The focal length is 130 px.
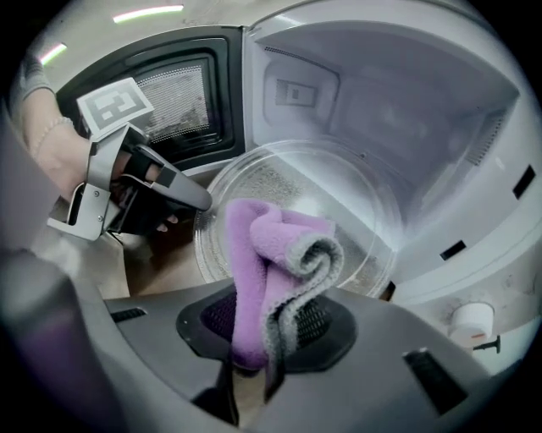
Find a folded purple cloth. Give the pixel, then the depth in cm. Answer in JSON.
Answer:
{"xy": [253, 271], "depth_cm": 7.6}

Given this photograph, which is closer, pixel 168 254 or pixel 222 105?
pixel 168 254

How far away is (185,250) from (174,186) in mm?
81

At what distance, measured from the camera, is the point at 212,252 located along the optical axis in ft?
0.455

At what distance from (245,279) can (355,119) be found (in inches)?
16.67

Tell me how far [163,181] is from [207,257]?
3.69 inches

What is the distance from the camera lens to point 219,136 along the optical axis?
0.678 ft

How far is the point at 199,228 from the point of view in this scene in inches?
6.00

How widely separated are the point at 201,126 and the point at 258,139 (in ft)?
0.352

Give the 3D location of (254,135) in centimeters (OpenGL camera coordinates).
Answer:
(-3.1, 15.2, -22.2)

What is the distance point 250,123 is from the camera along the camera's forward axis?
0.666 feet

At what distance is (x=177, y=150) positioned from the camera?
0.610 feet

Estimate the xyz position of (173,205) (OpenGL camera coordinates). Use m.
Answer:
(-0.128, 0.013, -0.145)

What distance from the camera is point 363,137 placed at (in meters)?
0.265

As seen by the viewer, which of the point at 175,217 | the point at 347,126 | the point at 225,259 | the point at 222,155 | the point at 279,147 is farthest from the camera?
the point at 347,126

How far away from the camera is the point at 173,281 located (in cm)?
12.0

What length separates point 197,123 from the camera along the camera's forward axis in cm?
17.6

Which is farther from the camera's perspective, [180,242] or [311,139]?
[311,139]
